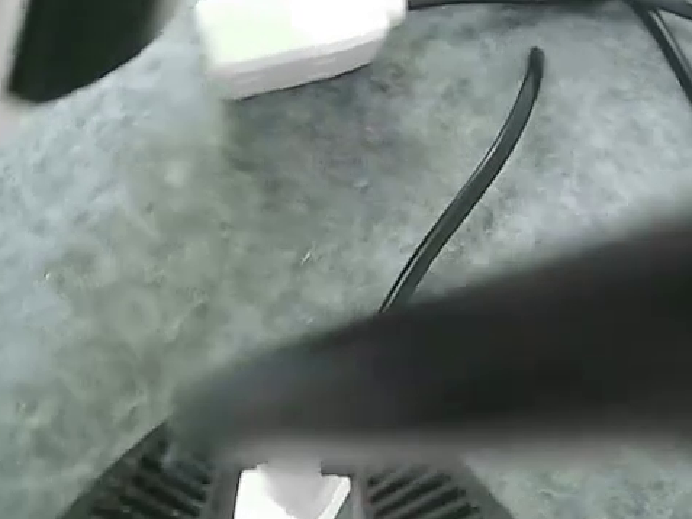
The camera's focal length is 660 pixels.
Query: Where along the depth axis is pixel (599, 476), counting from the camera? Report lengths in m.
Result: Its depth is about 0.169m.
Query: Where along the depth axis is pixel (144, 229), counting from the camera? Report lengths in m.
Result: Its depth is about 0.183m.
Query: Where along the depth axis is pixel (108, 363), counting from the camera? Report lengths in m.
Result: Its depth is about 0.171m.
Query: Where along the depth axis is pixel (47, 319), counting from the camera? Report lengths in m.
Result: Its depth is about 0.174m.
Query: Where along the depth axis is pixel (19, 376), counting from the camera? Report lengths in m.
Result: Its depth is about 0.169m.
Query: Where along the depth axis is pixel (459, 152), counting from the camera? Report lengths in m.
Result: Its depth is about 0.195m.
